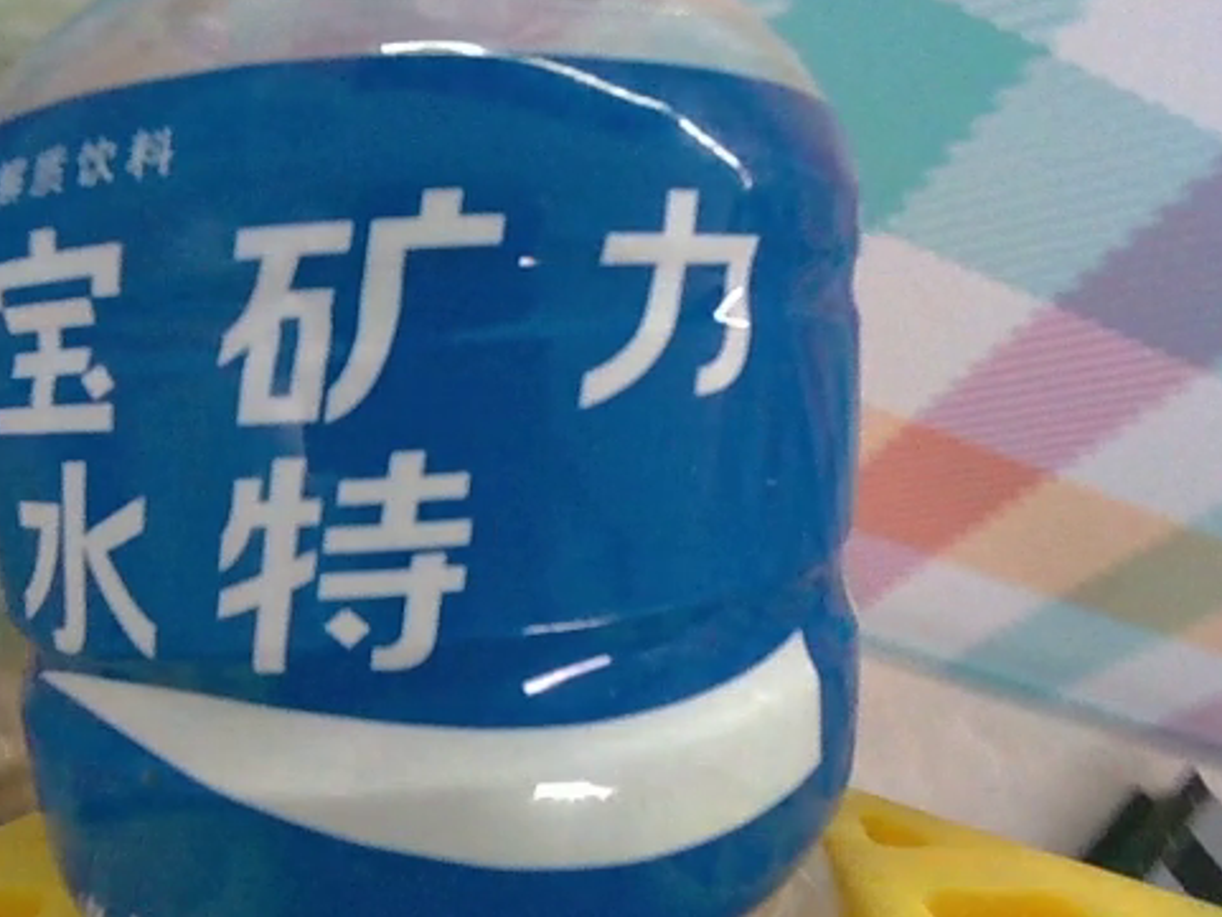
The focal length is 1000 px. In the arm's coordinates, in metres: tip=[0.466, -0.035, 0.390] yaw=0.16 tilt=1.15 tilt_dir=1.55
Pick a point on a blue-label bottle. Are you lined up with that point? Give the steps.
Blue-label bottle: at (400, 255)
Spot straight below the gripper: (486, 840)
Offset right in the image ≈ -0.026 m
Offset up in the image ≈ 0.013 m
Image right, in the arm's axes = (cos(yaw), sin(yaw)) = (cos(0.16), sin(0.16)) = (0.987, 0.159)
Image up, in the arm's axes = (-sin(yaw), cos(yaw)) = (-0.159, 0.987)
Move = offset right × image right + offset up × image up = -0.026 × (0.987, 0.159) + 0.013 × (-0.159, 0.987) = (-0.028, 0.009) m
New position = tip + move = (0.466, -0.035) + (-0.028, 0.009) = (0.438, -0.026) m
Length of the move = √((-0.028)² + 0.009²) = 0.029 m
Lined up (within 0.02 m)? 0.029 ≥ 0.02, so no
